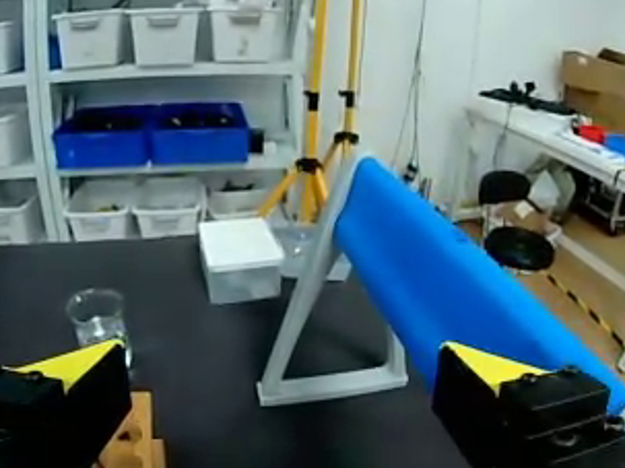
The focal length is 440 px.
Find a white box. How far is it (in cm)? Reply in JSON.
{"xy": [240, 258], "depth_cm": 57.8}
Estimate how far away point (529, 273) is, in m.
2.08
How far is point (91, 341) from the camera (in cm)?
41.7
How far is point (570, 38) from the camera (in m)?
2.68
